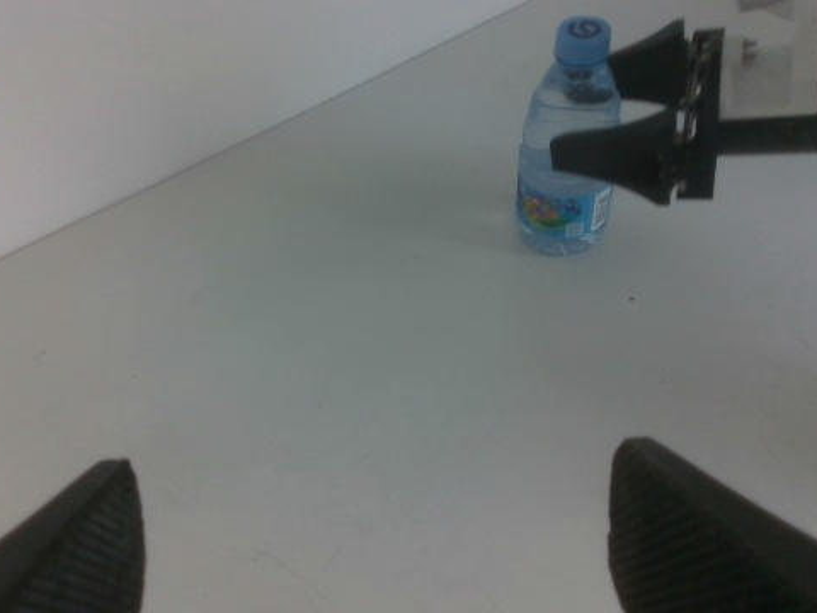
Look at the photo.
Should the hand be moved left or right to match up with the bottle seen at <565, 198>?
Right.
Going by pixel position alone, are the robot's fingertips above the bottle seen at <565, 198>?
No.
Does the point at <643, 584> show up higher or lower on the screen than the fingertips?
Lower.
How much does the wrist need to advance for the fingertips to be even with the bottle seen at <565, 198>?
39.8 centimetres.
